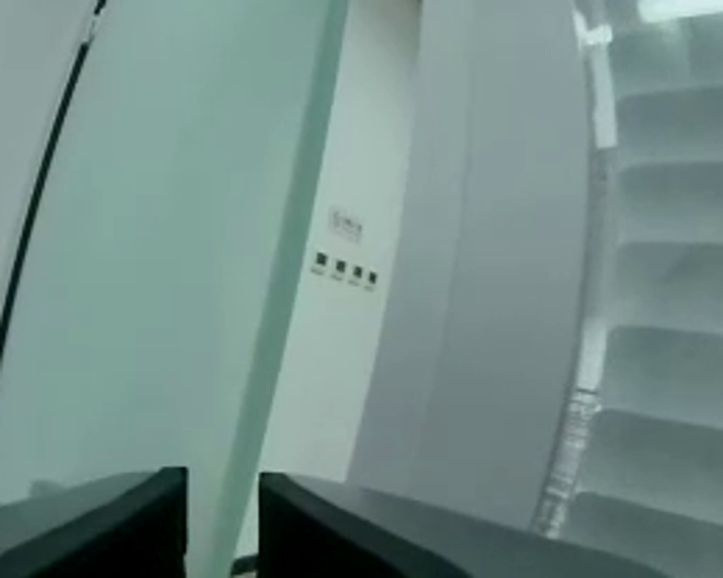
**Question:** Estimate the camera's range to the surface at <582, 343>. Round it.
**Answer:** roughly 11 centimetres

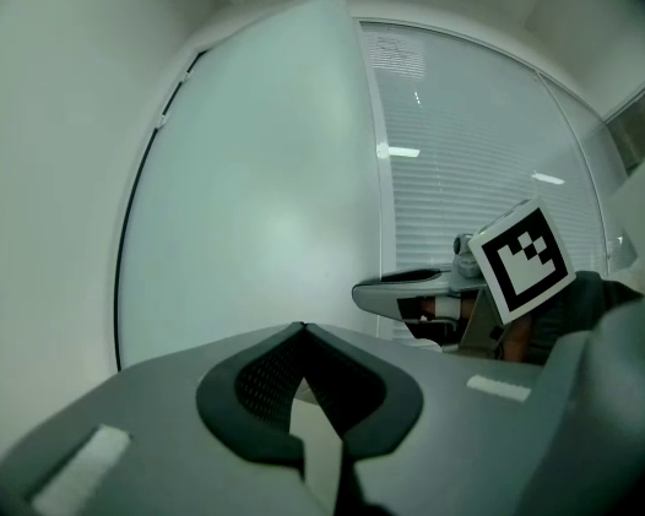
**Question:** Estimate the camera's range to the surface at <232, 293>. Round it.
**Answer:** roughly 42 centimetres

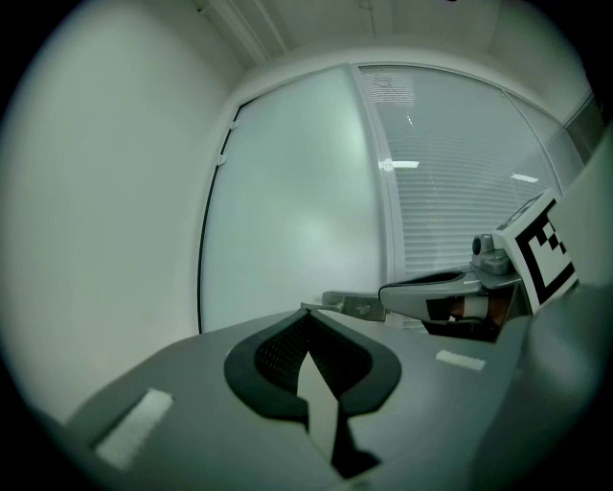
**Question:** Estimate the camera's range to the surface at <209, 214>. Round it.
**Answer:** roughly 70 centimetres

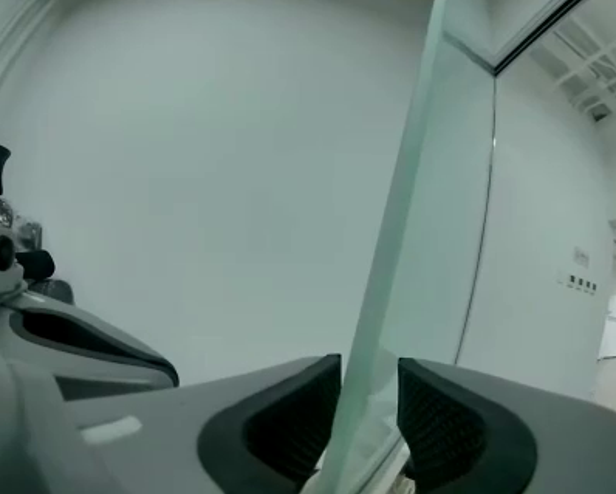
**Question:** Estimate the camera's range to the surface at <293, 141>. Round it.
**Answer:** roughly 98 centimetres

